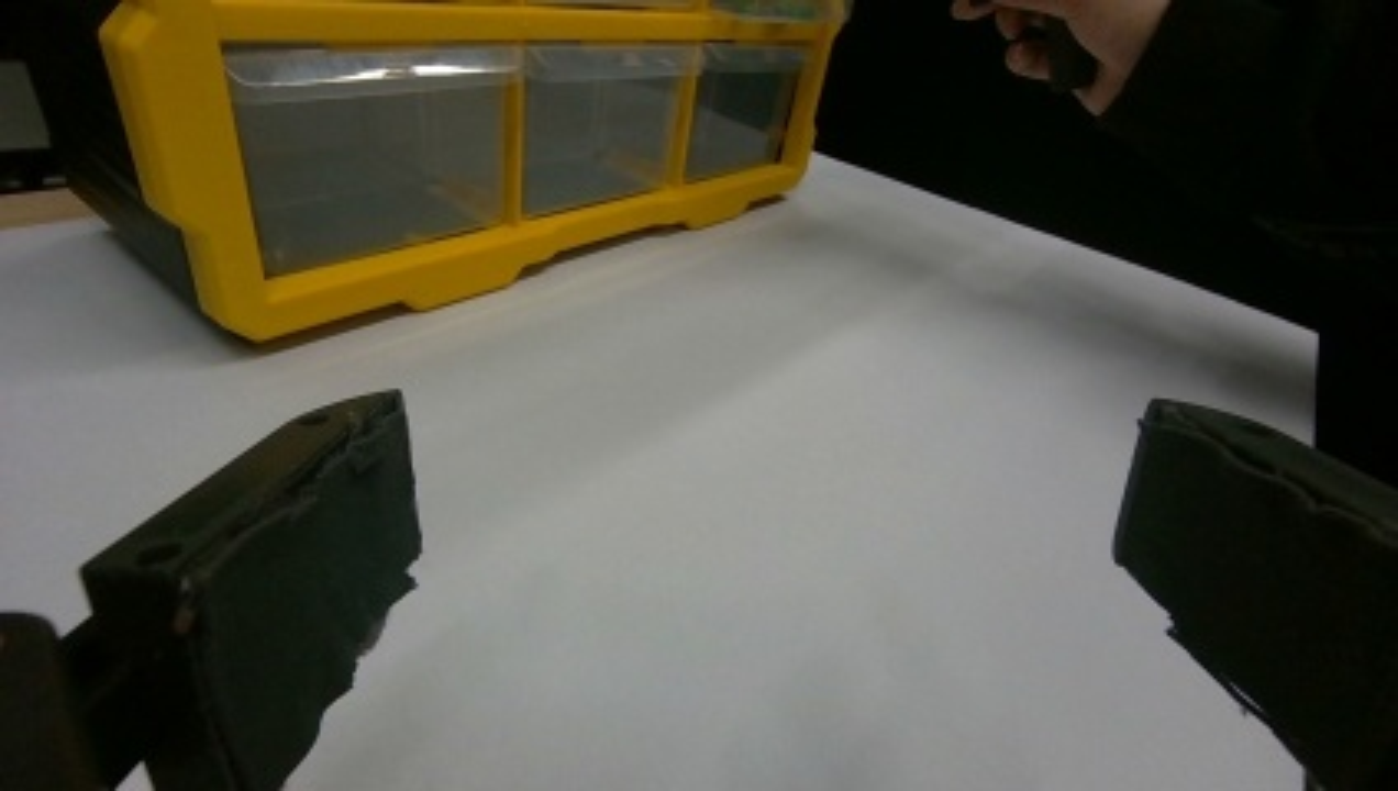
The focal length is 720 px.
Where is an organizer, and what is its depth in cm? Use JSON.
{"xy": [380, 146], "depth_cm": 27.9}
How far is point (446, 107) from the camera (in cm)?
29.2
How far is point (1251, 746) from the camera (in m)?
0.202
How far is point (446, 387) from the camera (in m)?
0.273
